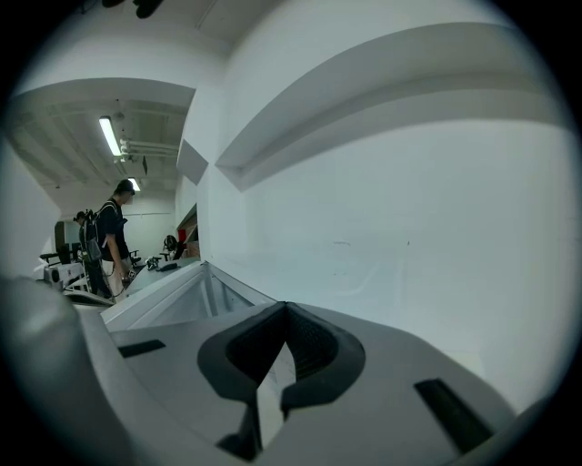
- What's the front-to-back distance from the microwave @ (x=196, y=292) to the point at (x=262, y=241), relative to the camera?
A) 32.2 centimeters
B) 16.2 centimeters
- A)
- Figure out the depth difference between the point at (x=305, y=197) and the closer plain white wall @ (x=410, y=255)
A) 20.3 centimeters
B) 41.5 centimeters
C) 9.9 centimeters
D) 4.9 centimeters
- A)
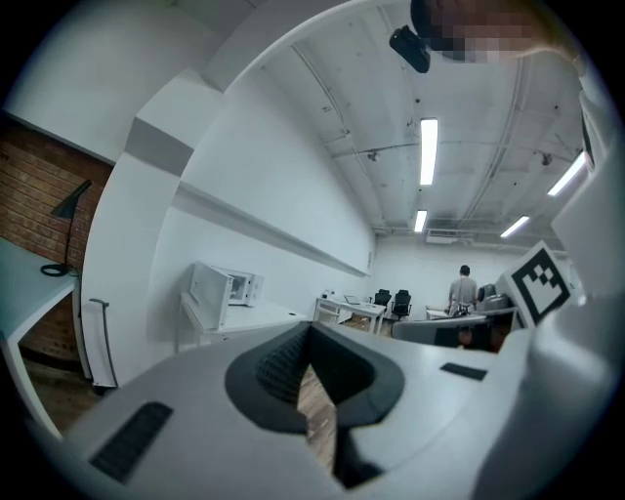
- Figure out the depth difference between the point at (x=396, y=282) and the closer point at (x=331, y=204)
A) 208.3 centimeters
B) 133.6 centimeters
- A)
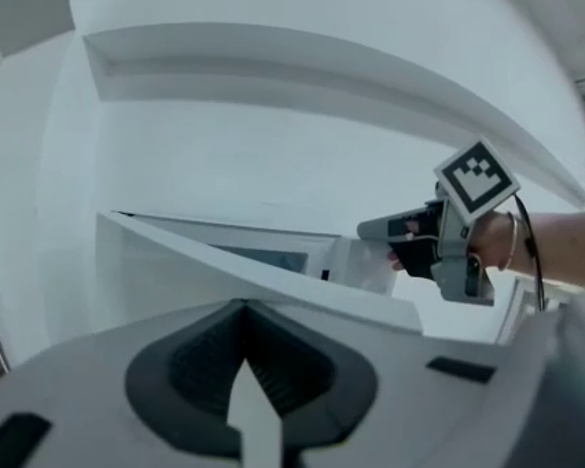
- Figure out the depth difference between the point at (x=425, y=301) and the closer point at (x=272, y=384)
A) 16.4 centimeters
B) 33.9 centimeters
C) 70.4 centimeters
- C)
